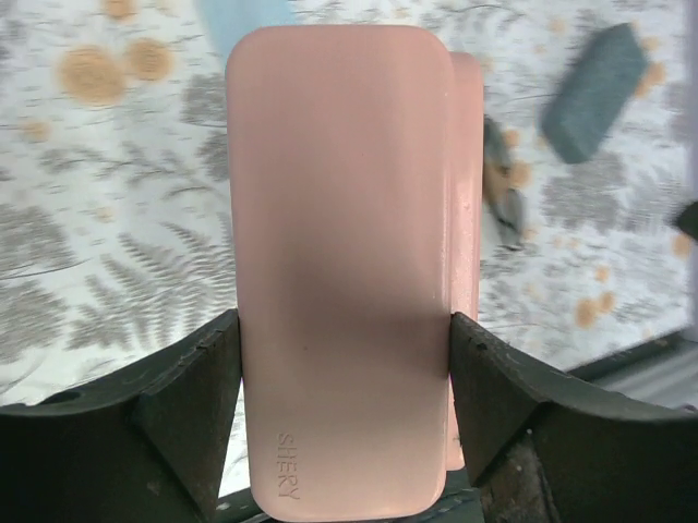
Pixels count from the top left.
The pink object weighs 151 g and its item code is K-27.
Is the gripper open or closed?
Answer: It is partly open, with its fingers closed around the object between them.
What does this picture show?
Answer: A gripper with two black fingers is holding a pink, rounded oblong case above a white surface with a grey and orange plant pattern, where a few other things are lying.
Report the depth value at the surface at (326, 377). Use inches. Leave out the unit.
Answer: 5.4
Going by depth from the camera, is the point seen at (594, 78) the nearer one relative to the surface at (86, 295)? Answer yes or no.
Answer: No
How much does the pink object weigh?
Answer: It weighs 151 g.
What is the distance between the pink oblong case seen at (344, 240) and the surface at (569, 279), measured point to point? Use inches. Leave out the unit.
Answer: 18.4
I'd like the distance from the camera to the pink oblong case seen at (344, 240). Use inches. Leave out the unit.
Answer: 5.1
